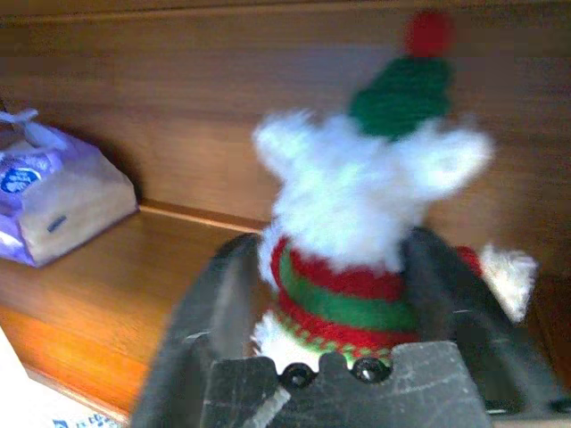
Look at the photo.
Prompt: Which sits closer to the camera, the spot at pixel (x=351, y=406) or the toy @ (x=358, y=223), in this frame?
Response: the spot at pixel (x=351, y=406)

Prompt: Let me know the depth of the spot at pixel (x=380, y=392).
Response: approx. 2.4 in

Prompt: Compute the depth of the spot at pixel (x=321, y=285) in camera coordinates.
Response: approx. 4.4 in

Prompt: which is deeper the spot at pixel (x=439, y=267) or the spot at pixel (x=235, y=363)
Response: the spot at pixel (x=439, y=267)

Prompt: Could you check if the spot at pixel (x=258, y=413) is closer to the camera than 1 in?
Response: no

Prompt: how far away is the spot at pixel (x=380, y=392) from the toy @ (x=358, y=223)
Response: approx. 1.9 in

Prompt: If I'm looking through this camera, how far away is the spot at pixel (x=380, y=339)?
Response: approx. 4.1 in

